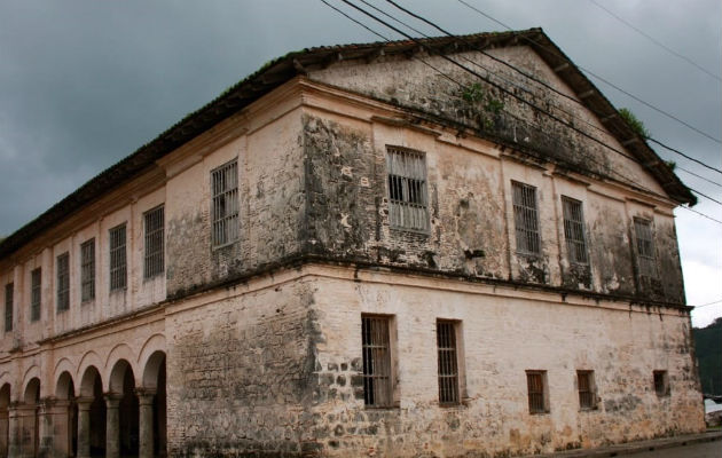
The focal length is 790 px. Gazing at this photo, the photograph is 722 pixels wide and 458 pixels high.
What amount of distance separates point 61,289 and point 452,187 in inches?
497

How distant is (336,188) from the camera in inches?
546

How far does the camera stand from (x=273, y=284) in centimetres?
1386

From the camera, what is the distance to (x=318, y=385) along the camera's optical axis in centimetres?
1267

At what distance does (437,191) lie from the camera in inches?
616

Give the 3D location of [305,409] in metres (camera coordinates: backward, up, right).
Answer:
(-12.74, -2.90, -0.89)

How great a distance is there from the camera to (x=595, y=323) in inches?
754

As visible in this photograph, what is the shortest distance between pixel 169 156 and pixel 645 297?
12.9 m

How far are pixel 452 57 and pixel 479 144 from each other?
6.44ft

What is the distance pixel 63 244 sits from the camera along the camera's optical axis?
22.8 metres

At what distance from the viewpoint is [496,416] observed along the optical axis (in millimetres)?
15672

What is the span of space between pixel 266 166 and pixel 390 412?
493 centimetres

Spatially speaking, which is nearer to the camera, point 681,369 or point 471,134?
point 471,134

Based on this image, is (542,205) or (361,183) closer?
(361,183)

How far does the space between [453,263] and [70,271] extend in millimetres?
11787

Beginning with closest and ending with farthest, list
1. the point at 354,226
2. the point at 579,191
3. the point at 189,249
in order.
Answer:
the point at 354,226, the point at 189,249, the point at 579,191

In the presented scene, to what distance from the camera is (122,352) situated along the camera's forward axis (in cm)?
1925

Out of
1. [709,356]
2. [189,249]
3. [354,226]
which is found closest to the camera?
[354,226]

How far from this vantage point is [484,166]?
1709cm

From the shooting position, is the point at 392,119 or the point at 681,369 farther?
the point at 681,369

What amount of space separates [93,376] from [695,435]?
52.7ft

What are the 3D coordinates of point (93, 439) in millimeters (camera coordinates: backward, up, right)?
(-26875, -7132, -9075)

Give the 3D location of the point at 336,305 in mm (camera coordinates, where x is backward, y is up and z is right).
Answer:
(-13289, -1278, -413)
